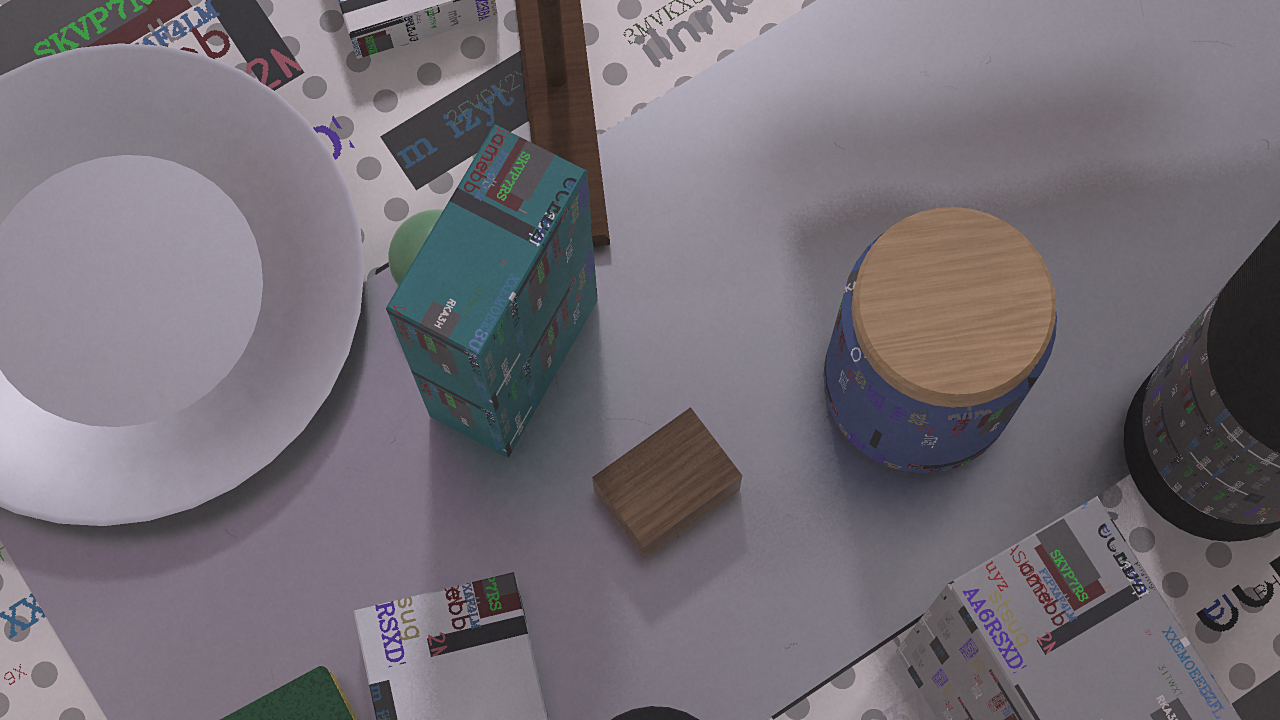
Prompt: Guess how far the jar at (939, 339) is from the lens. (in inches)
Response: The depth at the jar at (939, 339) is 34.6 in.

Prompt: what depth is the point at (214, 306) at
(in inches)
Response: The point at (214, 306) has a depth from the camera of 39.7 in.

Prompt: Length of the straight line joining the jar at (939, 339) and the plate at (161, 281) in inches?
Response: The distance from the jar at (939, 339) to the plate at (161, 281) is 14.2 in.

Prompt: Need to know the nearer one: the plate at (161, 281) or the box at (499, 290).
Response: Of the two, the plate at (161, 281) and the box at (499, 290), the one nearest the camera is the box.

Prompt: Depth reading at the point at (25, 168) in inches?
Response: In this image, the depth of the point at (25, 168) is roughly 40.3 in.

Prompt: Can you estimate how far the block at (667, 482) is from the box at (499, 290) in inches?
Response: The straight-line distance between the box at (499, 290) and the block at (667, 482) is 6.4 in.

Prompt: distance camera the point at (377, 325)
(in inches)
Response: In this image, the depth of the point at (377, 325) is roughly 39.8 in.

